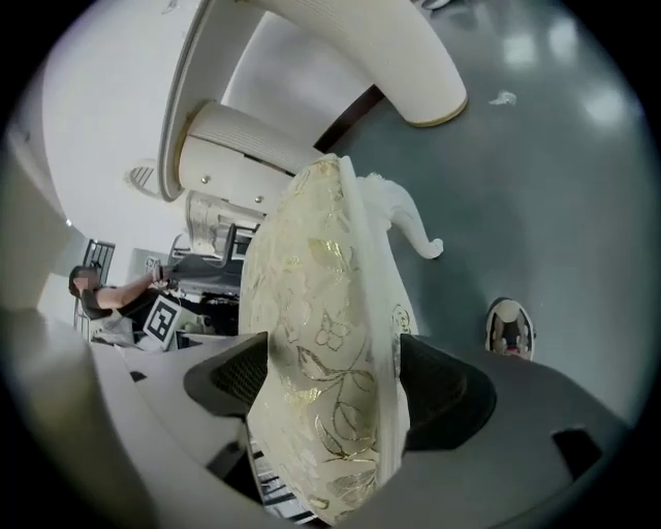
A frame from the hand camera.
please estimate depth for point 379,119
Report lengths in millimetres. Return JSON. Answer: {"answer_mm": 561}
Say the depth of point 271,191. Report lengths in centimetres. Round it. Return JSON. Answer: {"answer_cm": 56}
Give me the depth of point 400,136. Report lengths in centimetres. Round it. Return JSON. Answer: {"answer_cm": 48}
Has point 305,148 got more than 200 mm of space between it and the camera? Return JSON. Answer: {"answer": true}
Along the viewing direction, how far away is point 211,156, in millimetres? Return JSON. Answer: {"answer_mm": 373}
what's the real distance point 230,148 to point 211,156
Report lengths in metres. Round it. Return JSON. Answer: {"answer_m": 0.07}
